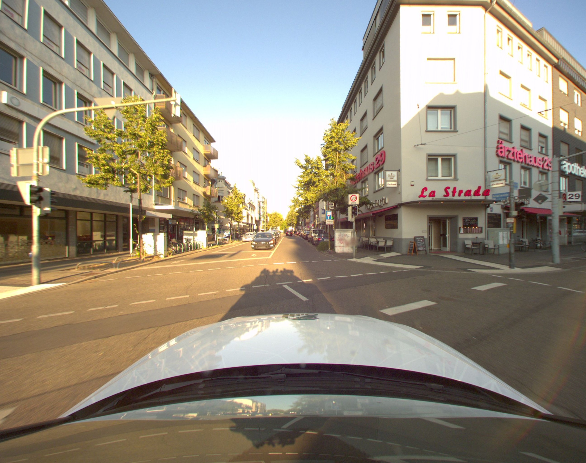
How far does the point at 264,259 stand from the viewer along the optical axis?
11.2 metres

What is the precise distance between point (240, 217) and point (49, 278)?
85.2 ft

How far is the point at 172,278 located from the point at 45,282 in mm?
4030

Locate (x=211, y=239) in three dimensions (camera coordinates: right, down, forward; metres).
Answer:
(-13.76, 1.45, 35.40)

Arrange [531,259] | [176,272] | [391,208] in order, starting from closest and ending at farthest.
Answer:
1. [176,272]
2. [531,259]
3. [391,208]

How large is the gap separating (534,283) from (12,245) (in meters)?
22.0

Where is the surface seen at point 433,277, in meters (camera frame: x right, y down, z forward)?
(4.42, 1.49, 7.08)

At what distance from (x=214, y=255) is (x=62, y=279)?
7.26m

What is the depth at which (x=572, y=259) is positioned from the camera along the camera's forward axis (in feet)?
36.9

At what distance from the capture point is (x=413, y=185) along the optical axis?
13989mm

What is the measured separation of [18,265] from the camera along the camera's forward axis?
1007 centimetres

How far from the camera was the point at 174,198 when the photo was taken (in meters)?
24.3

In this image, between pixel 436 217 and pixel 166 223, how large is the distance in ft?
80.6

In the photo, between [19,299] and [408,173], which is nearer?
[19,299]

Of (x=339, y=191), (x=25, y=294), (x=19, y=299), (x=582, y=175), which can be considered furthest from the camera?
(x=582, y=175)

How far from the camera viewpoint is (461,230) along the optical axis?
45.9ft

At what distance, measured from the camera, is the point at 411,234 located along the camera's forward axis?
14.0 meters

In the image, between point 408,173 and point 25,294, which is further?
point 408,173

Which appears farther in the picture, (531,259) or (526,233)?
(526,233)

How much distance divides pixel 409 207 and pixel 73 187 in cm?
2023

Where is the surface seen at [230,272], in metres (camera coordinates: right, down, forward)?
(-2.50, 1.56, 8.24)

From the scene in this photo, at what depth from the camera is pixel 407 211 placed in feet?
45.8

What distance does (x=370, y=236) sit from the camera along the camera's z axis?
60.9 ft
